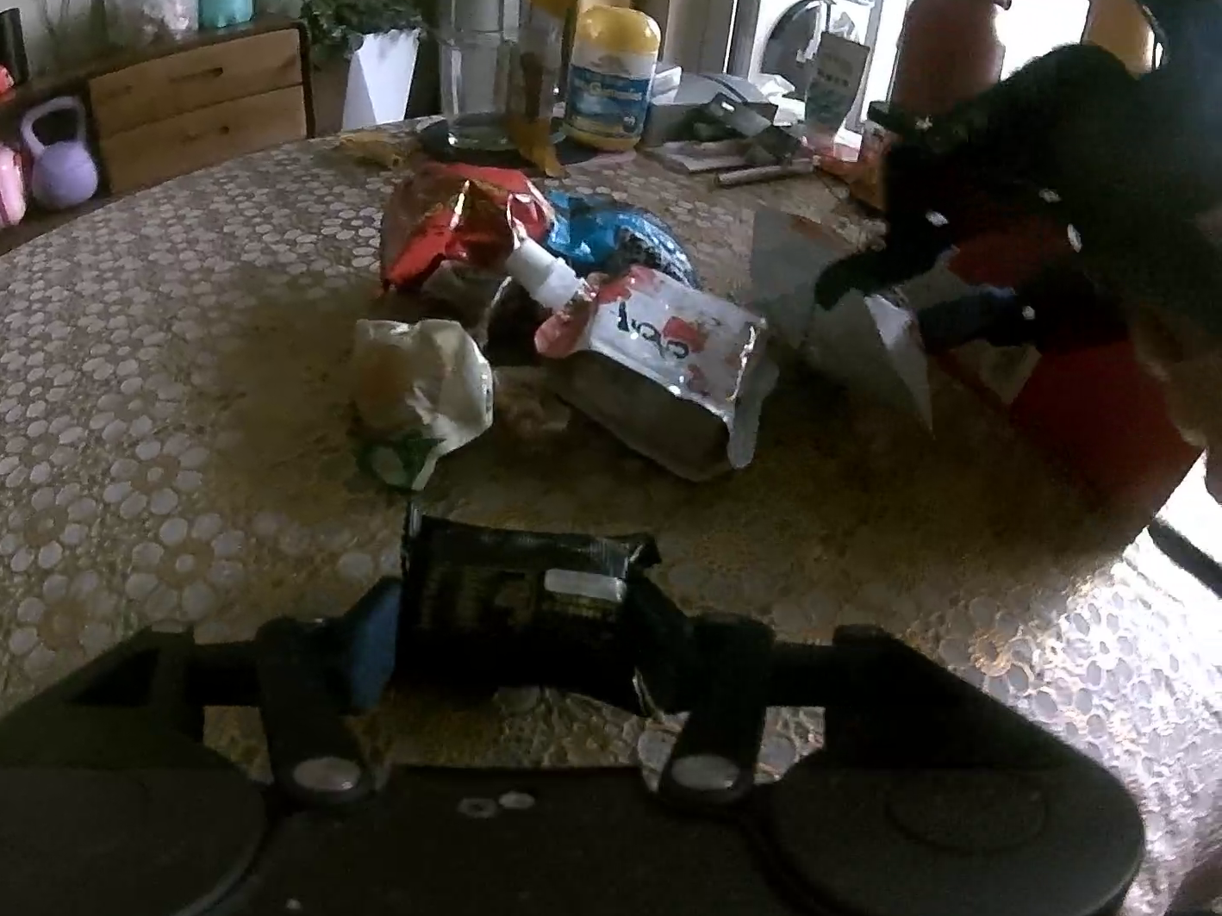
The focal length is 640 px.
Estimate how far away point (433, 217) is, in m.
0.234
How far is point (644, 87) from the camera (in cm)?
40.7
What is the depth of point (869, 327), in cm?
19.0
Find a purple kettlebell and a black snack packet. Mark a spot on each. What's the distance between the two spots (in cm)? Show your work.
Purple kettlebell: pixel (65, 181), depth ~ 107.4 cm
Black snack packet: pixel (496, 605), depth ~ 13.5 cm
Difference across the image ~ 117.1 cm
Depth difference = 107.4 - 13.5 = 93.9 cm
Total distance = sqrt(difference across the image**2 + depth difference**2) = sqrt(117.1**2 + 93.9**2) = 150.1 cm
